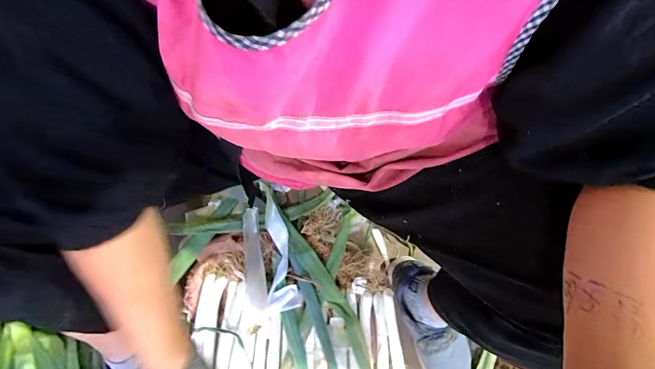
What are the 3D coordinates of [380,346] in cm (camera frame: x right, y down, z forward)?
(9.6, 29.5, 62.0)

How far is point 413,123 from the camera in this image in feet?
0.87

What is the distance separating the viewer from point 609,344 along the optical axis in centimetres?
18.8

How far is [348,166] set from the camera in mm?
335

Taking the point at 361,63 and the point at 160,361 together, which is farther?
the point at 160,361

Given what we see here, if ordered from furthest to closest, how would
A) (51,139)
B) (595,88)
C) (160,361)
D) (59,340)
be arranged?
(59,340)
(160,361)
(51,139)
(595,88)

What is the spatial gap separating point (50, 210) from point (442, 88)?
0.30 metres

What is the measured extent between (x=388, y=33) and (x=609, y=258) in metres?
0.19

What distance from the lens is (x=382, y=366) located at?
61.0cm

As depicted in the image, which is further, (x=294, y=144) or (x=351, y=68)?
(x=294, y=144)

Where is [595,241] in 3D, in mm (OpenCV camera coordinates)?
(171, 37, 222)

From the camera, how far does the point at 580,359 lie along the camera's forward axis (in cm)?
19.5

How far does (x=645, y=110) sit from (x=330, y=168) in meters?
0.23

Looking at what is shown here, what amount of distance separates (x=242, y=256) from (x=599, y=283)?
1.736 ft

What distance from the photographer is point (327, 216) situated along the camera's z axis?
2.218 feet

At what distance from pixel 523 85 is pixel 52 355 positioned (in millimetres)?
808

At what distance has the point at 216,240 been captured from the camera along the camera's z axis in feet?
2.13

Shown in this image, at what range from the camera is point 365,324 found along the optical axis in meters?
0.63

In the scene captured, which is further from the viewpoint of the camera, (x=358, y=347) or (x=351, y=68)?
(x=358, y=347)

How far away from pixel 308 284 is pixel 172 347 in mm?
339

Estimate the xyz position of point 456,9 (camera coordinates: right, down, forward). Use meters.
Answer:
(0.071, -0.097, 0.190)

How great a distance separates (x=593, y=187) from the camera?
24.1 centimetres

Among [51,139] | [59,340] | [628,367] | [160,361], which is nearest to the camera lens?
[628,367]
